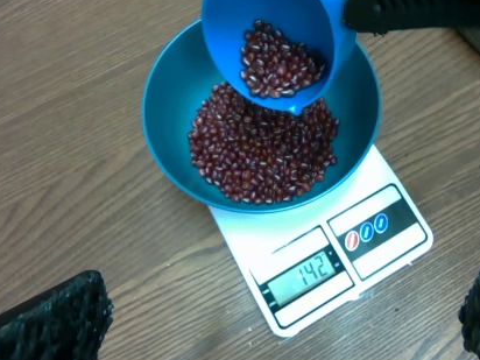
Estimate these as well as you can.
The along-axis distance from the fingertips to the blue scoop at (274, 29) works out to 17.1 centimetres.
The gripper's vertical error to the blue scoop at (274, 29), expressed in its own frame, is 4.1 centimetres up.
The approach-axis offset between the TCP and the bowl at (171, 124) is 20.6 centimetres.
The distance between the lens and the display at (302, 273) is 30.3 centimetres.
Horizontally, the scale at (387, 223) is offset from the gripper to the right.
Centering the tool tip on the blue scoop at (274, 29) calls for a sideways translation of 1.2 centimetres to the left.
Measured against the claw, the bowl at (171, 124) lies left.
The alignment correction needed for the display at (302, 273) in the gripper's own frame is 0.7 centimetres to the right and 14.3 centimetres down.
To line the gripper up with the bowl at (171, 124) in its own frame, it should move 9.5 centimetres to the left and 3.3 centimetres down.
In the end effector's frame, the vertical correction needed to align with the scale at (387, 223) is 11.5 centimetres down.
